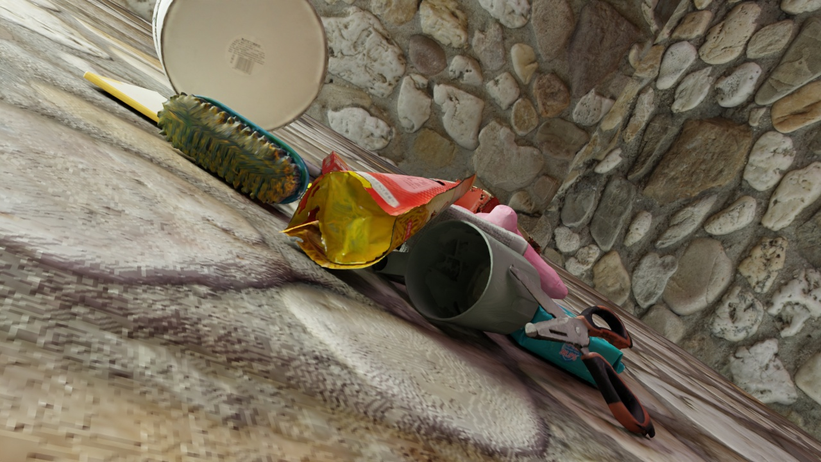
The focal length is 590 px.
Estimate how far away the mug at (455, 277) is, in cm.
52.4
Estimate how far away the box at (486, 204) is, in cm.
87.8
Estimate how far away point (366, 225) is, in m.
0.48
